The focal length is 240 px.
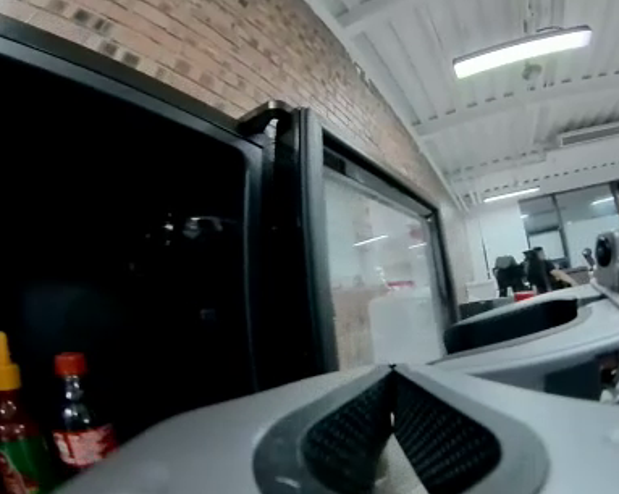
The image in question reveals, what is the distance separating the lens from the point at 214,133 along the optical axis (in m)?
0.216

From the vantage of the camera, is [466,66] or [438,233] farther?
[466,66]

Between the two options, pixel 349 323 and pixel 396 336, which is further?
pixel 396 336

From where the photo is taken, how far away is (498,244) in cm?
319.8

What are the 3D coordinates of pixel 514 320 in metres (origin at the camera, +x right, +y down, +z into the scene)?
(0.136, 0.052, 0.124)

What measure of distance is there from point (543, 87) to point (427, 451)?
11.509 ft

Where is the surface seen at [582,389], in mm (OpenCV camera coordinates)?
(99, 58, 47)

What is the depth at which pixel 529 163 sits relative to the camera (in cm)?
273.7

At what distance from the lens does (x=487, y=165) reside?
10.429 feet

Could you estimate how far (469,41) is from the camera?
4.758ft

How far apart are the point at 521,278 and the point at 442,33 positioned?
3.227m

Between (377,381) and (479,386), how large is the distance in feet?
0.130

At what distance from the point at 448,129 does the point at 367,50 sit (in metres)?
1.485

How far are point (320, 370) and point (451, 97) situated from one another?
3.079 m

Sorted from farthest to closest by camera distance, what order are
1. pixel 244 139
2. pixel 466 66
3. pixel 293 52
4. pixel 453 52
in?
pixel 453 52
pixel 466 66
pixel 293 52
pixel 244 139

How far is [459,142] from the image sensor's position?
285.7 centimetres

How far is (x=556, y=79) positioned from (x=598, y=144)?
66.81 inches

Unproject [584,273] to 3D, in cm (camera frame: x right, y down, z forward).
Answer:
(418.4, 44.4, 226.0)

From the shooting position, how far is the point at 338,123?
3.800 ft

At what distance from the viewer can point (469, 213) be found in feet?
11.697

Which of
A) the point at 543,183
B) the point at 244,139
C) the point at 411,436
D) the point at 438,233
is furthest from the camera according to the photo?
the point at 543,183

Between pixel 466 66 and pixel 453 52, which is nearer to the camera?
pixel 466 66

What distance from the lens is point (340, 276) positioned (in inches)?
9.83
